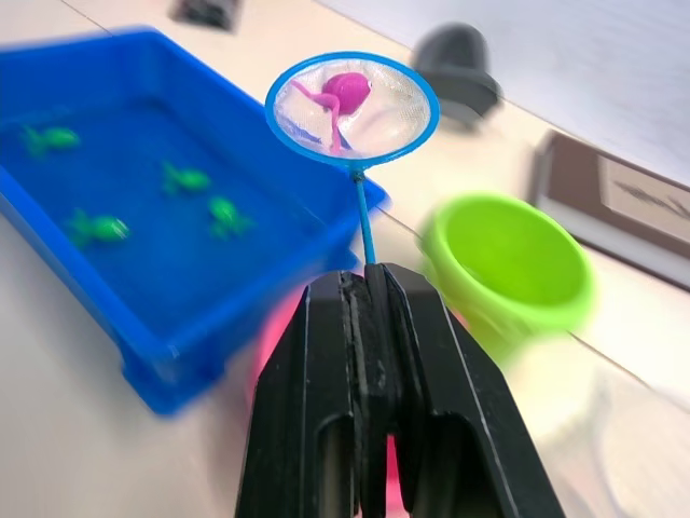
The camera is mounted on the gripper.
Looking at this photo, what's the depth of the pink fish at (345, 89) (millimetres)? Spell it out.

one hundred eighty-eight millimetres

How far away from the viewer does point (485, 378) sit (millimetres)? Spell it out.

sixty-one millimetres

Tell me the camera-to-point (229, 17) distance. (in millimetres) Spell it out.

six hundred five millimetres

